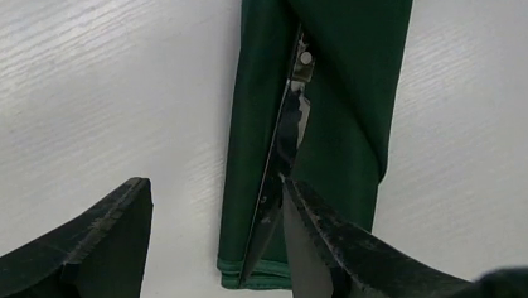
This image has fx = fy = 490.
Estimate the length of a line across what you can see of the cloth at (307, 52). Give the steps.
Actual size ≈ 7.9 cm
Endpoints: (241, 43), (400, 65)
Apparent size = √((400 - 241)² + (65 - 43)²) = 161 px
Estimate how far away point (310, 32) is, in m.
0.23
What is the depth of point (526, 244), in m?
0.30
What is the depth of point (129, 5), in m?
0.24
